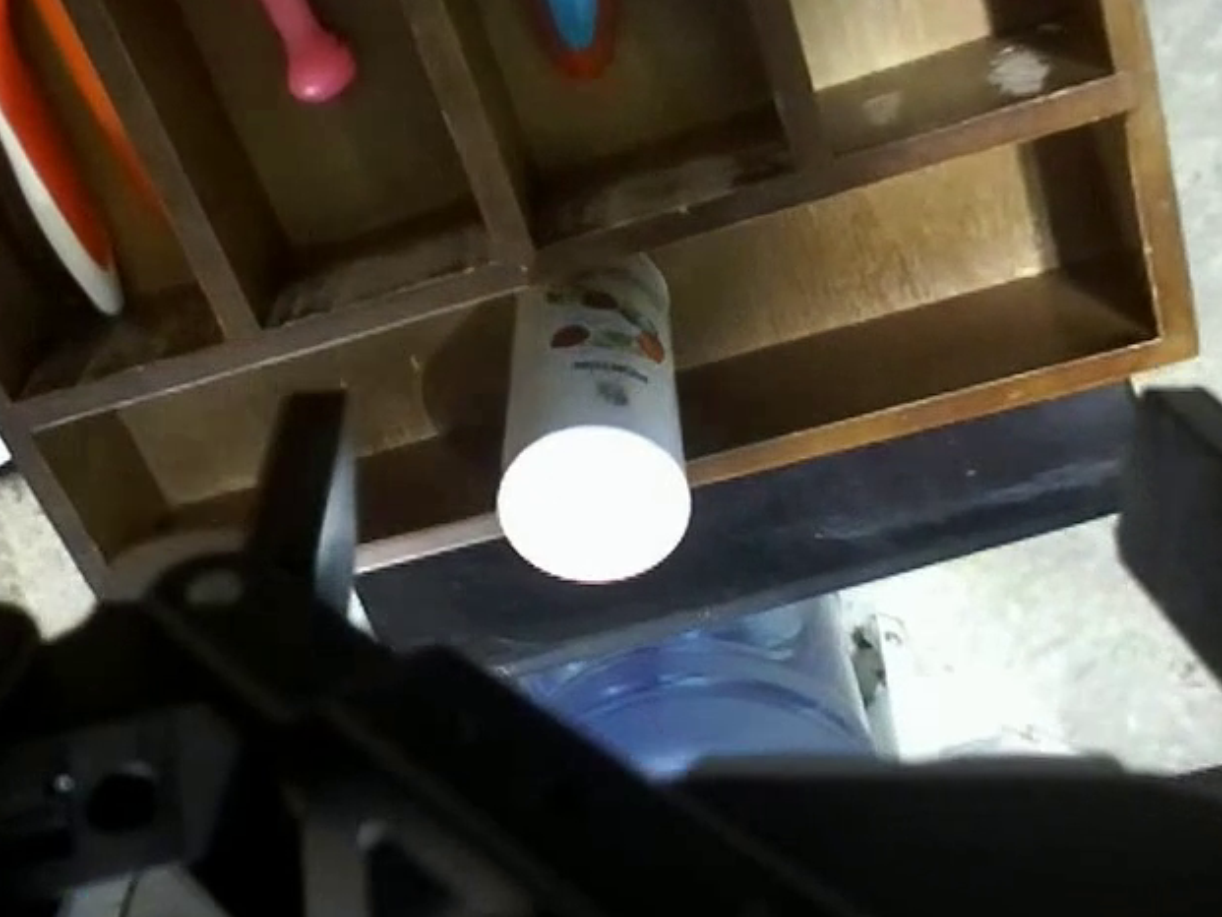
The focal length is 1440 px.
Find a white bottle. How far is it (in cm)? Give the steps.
Location: (593, 504)
Edge pixels: (505, 432), (677, 414)
Apparent size = √((677 − 505)² + (432 − 414)²) = 173 px
True size ≈ 3.7 cm
Depth = focal length × true size ÷ apparent size = 1440 × 3.7 ÷ 173 = 30.8 cm
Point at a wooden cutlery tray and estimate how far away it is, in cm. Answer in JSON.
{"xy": [872, 160], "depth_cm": 31.7}
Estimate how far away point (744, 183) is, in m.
0.323
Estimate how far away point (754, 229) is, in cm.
37.2
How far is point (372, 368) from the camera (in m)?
0.399
